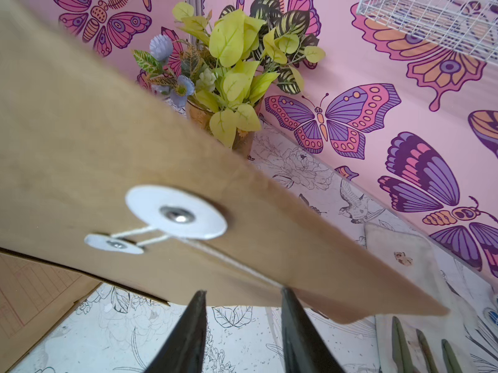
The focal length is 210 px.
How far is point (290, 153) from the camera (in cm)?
56.1
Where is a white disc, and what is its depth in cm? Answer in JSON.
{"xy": [172, 210], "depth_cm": 6.3}
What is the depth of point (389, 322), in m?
0.347
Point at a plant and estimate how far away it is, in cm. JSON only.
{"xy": [247, 40], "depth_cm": 35.5}
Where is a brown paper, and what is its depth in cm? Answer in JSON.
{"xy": [60, 136], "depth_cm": 4.9}
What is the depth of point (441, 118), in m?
0.365
